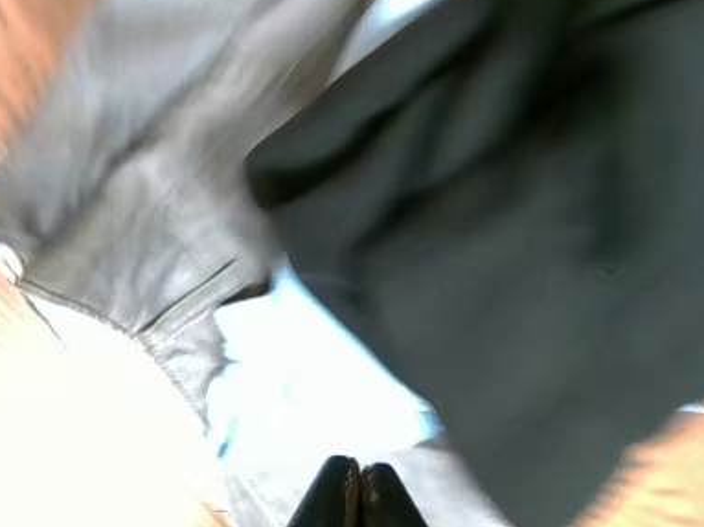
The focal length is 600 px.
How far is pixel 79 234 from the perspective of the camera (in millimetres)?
219

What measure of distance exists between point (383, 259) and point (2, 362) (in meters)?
0.152

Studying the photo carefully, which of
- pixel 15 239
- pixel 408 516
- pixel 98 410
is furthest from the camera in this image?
pixel 98 410

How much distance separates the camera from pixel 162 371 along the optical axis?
23.8cm

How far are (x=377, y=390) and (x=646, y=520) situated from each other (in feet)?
0.856

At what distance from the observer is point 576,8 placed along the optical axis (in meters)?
0.237

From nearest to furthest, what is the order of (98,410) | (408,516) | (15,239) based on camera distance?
(408,516), (15,239), (98,410)

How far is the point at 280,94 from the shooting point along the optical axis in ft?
0.747

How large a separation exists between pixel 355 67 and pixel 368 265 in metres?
0.074

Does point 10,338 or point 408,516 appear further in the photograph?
point 10,338

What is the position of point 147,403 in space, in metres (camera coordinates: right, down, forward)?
(-0.083, 0.057, 0.244)

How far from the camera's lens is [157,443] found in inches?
9.82

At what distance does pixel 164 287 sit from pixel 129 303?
0.015 metres

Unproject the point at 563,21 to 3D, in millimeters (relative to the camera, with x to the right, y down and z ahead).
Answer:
(84, -96, 236)

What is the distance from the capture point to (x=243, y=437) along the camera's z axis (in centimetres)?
24.7

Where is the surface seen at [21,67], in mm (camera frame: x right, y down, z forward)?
(-120, -71, 218)

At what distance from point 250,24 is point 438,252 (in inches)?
4.32

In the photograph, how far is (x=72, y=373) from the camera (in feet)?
0.774

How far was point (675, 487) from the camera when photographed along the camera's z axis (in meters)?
0.395

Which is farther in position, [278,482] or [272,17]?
[278,482]

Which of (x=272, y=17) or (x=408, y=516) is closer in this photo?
(x=408, y=516)

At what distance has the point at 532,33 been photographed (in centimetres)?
23.3

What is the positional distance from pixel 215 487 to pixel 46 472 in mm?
68
